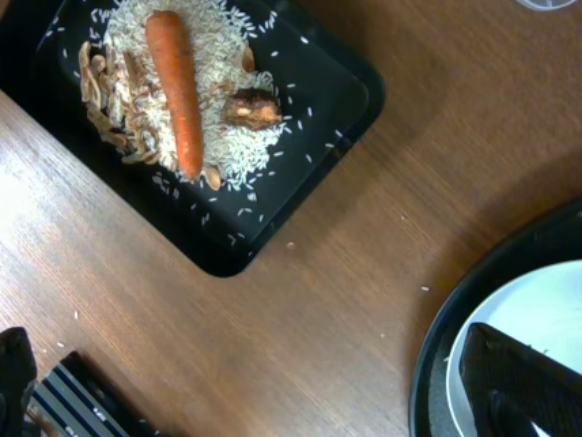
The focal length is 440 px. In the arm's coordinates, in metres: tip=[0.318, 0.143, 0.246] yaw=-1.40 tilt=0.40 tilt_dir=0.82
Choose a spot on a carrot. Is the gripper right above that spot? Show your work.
Carrot: at (166, 33)
Spot straight below the gripper: (331, 193)
Offset right in the picture ≈ -0.119 m
Offset up in the picture ≈ 0.116 m
Picture right, in the arm's axes = (cos(yaw), sin(yaw)) = (cos(-1.40), sin(-1.40)) = (0.170, -0.985)
Picture up, in the arm's axes = (-sin(yaw), cos(yaw)) = (0.985, 0.170)
Move = offset right * picture right + offset up * picture up = -0.119 * (0.170, -0.985) + 0.116 * (0.985, 0.170) = (0.094, 0.137) m
Target = tip + move = (0.318, 0.143) + (0.094, 0.137) = (0.412, 0.280) m
Distance to move = sqrt(0.094^2 + 0.137^2) = 0.166 m
Lined up (within 0.02 m)? 0.166 >= 0.02, so no
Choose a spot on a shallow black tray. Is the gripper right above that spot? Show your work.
Shallow black tray: at (46, 26)
Spot straight below the gripper: (331, 193)
Offset right in the picture ≈ -0.242 m
Offset up in the picture ≈ 0.132 m
Picture right, in the arm's axes = (cos(yaw), sin(yaw)) = (cos(-1.40), sin(-1.40)) = (0.170, -0.985)
Picture up, in the arm's axes = (-sin(yaw), cos(yaw)) = (0.985, 0.170)
Move = offset right * picture right + offset up * picture up = -0.242 * (0.170, -0.985) + 0.132 * (0.985, 0.170) = (0.089, 0.261) m
Target = tip + move = (0.318, 0.143) + (0.089, 0.261) = (0.407, 0.404) m
Distance to move = sqrt(0.089^2 + 0.261^2) = 0.276 m
Lined up (within 0.02 m)? 0.276 >= 0.02, so no
